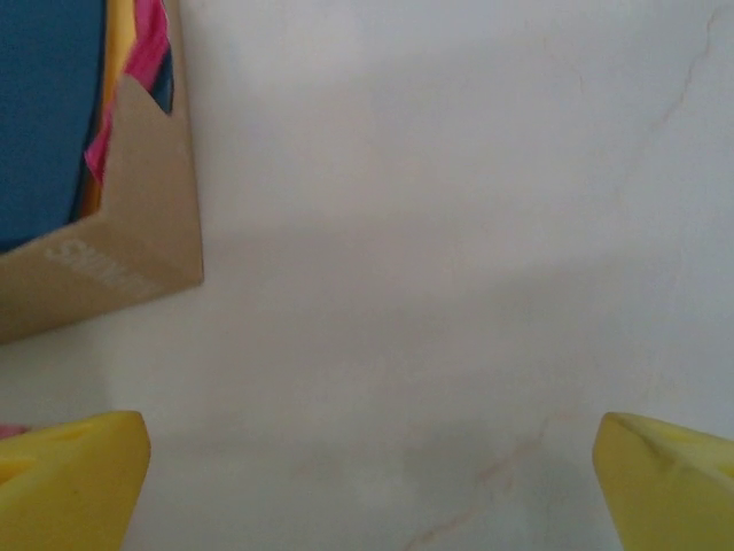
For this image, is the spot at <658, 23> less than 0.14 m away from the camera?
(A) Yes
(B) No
B

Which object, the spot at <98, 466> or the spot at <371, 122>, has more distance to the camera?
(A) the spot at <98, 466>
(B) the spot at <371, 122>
B

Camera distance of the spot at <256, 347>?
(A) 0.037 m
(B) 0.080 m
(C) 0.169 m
C

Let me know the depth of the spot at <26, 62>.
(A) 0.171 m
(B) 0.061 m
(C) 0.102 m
A

